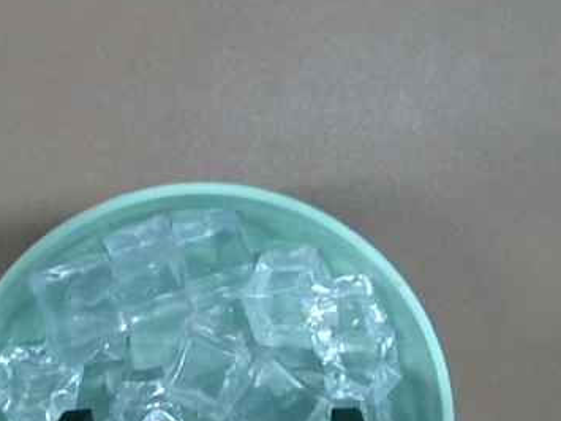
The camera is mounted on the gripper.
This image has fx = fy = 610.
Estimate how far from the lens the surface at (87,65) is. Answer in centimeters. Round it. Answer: The depth is 21 centimeters.
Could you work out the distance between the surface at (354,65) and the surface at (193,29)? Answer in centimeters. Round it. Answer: My estimate is 6 centimeters.
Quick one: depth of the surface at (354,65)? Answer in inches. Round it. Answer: I'd estimate 8 inches.
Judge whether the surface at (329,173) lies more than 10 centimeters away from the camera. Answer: yes
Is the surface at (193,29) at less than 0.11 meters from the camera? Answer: no
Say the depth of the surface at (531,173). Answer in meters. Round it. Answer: Looks like 0.22 meters.
